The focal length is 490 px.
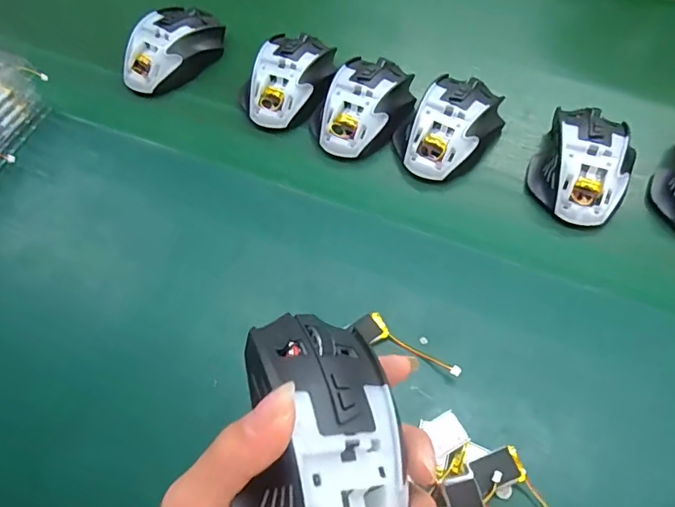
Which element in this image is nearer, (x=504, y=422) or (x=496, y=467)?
(x=496, y=467)

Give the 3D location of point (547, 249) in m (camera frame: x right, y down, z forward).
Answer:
(0.164, -0.003, 0.381)

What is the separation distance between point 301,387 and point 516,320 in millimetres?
205

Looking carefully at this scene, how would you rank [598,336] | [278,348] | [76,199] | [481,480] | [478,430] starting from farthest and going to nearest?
1. [76,199]
2. [598,336]
3. [478,430]
4. [481,480]
5. [278,348]

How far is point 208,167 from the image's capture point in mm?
431

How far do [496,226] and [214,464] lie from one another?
0.30m

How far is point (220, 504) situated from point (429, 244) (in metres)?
0.26

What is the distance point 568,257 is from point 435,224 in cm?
10.4

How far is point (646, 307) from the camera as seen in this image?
1.163 feet

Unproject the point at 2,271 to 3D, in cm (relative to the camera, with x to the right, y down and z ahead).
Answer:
(-26.2, 1.4, 38.1)

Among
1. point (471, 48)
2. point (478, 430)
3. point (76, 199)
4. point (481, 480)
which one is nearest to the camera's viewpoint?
point (481, 480)

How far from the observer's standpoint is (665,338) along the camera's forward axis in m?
0.34

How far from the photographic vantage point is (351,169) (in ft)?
1.40

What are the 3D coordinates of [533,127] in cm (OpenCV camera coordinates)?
(17.8, -11.5, 44.1)

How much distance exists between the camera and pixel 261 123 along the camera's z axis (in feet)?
1.46

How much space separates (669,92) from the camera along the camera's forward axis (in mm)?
660

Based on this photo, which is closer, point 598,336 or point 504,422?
point 504,422

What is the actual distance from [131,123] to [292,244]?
0.22 metres

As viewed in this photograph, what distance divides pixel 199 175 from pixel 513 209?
0.878 ft

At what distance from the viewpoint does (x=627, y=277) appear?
36.7 cm

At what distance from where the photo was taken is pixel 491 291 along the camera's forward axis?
1.170 ft

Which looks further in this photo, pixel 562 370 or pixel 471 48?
pixel 471 48

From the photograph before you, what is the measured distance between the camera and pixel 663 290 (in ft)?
1.18
